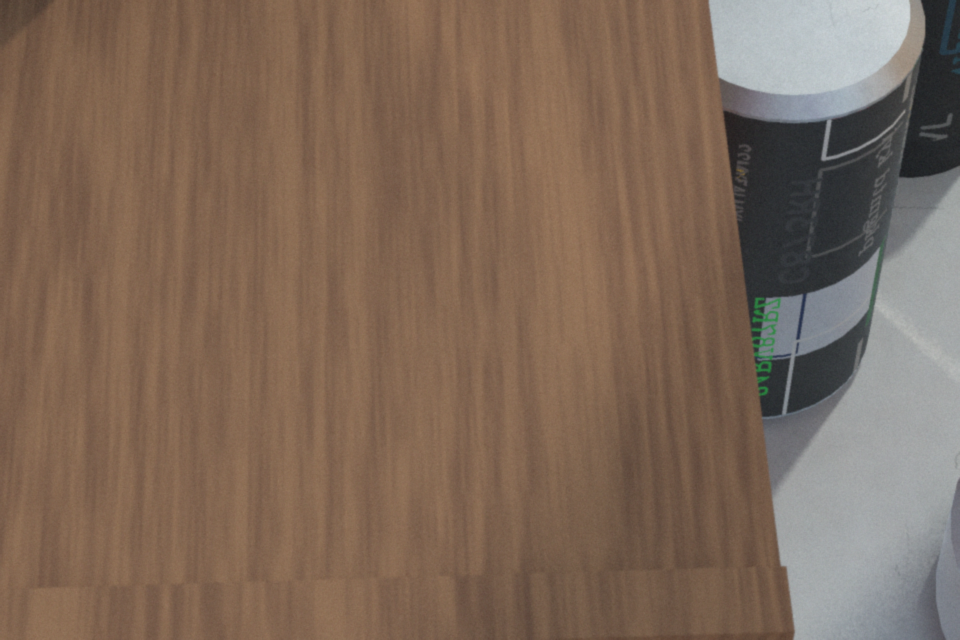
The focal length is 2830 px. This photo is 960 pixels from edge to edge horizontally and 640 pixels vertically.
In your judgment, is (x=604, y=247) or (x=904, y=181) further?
(x=904, y=181)

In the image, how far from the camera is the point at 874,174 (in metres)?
0.667

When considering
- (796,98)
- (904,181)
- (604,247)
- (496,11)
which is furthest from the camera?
(904,181)

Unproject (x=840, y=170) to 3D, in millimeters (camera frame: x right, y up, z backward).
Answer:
(84, 35, -657)

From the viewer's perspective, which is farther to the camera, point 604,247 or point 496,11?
point 496,11

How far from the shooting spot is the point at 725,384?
314 mm

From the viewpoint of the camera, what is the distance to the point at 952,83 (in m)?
0.758

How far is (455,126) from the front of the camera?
0.337 m

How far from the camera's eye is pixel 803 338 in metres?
0.705

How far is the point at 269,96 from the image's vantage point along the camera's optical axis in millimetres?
340

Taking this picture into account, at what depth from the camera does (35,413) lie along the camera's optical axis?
0.310 metres

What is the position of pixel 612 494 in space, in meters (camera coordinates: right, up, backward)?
(0.014, -0.019, -0.304)

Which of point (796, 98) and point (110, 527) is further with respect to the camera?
point (796, 98)

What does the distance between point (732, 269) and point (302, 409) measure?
0.172 ft

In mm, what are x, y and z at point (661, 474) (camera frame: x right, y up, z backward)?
(20, -17, -306)

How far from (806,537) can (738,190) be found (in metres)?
0.101

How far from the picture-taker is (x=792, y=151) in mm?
647

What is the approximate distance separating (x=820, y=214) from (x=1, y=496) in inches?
15.33

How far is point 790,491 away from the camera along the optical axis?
720 millimetres

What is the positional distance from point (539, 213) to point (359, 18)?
0.126 ft

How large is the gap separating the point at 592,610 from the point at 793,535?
16.64 inches

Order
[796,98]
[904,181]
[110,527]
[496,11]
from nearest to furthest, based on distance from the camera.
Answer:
[110,527], [496,11], [796,98], [904,181]

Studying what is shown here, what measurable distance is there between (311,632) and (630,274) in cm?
6.0
